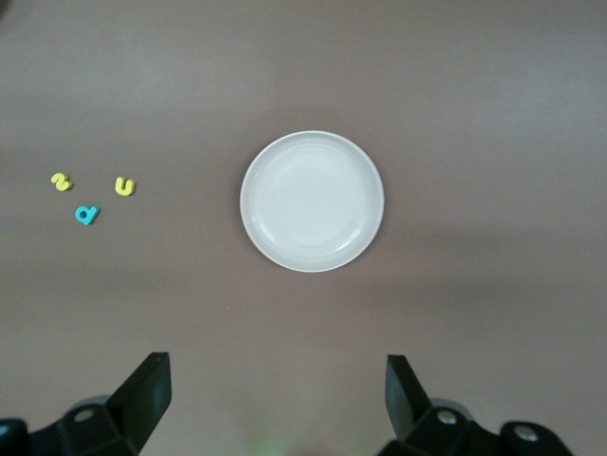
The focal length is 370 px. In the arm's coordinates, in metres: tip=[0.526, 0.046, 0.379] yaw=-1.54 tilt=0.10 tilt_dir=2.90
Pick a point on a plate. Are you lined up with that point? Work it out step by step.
Plate: pixel (313, 189)
Going straight down, the gripper lands at: (302, 216)
Offset right in the picture ≈ 0.016 m
Offset up in the picture ≈ 0.040 m
Picture right, in the arm's axes = (cos(yaw), sin(yaw)) = (cos(-1.54), sin(-1.54)) = (0.031, -1.000)
Picture up, in the arm's axes = (-sin(yaw), cos(yaw)) = (1.000, 0.031)
Move = offset right × picture right + offset up × picture up = 0.016 × (0.031, -1.000) + 0.040 × (1.000, 0.031) = (0.040, -0.015) m
Target = tip + move = (0.526, 0.046) + (0.040, -0.015) = (0.566, 0.031) m
Distance to move = √(0.040² + (-0.015)²) = 0.043 m
Lined up (within 0.02 m)? 0.043 ≥ 0.02, so no
